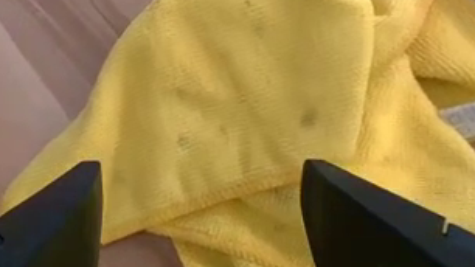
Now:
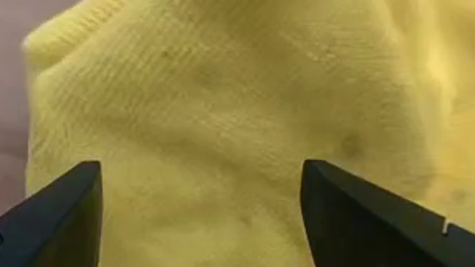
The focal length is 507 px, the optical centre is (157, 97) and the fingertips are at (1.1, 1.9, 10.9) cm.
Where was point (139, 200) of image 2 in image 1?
[177, 71]
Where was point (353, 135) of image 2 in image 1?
[312, 110]
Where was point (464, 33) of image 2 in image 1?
[414, 125]
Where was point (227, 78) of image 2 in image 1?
[268, 36]
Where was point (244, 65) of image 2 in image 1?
[282, 34]
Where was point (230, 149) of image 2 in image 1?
[244, 79]
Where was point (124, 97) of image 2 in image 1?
[212, 11]
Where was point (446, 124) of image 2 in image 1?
[370, 162]
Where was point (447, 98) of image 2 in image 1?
[382, 151]
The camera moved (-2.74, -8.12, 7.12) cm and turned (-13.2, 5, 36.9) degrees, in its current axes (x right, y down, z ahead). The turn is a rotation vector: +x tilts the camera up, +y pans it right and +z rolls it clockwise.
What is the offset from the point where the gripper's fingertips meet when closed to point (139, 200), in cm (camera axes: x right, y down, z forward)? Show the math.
Same point in image 1: (177, 71)
Lens distortion: small
Corrected for the turn = (177, 71) rotated by (13.2, -5, -36.9) degrees = (78, -35)
Parallax in y = -35 − 200 = -235 px
Pixels from centre = -35 − 97 = -132 px
Depth = (focal length × move down − pixels from centre × move ahead) / parallax = (507 × (-8.12) − (-132) × 7.12) / (-235) = (-4116.84 − (-939.84)) / (-235) = -3177 / (-235) = 13.5 cm
Right of the camera = (x − centre x) × depth / focal length = (139 − 157) × 13.5 / 507 = -0.5 cm
Down from the camera = (y − centre y) × depth / focal length = (200 − 97) × 13.5 / 507 = 2.7 cm
From the fingertips = (right, down, depth) − fingertips = (-0.5, 2.7, 13.5) − (1.1, 1.9, 10.9) = (-1.6, 0.8, 2.6) cm
If I closed now, would that point be between the fingertips? no
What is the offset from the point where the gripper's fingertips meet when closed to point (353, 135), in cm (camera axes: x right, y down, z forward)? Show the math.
Same point in image 1: (312, 110)
Lens distortion: small
Corrected for the turn = (312, 110) rotated by (13.2, -5, -36.9) degrees = (212, -84)
Parallax in y = -84 − 135 = -219 px
Pixels from centre = -84 − 97 = -181 px
Depth = (focal length × move down − pixels from centre × move ahead) / parallax = (507 × (-8.12) − (-181) × 7.12) / (-219) = (-4116.84 − (-1288.72)) / (-219) = -2828.12 / (-219) = 12.9 cm
Right of the camera = (x − centre x) × depth / focal length = (353 − 157) × 12.9 / 507 = 5.0 cm
Down from the camera = (y − centre y) × depth / focal length = (135 − 97) × 12.9 / 507 = 1.0 cm
From the fingertips = (right, down, depth) − fingertips = (5.0, 1.0, 12.9) − (1.1, 1.9, 10.9) = (3.9, -0.9, 2.0) cm
If I closed now, would that point be between the fingertips? no
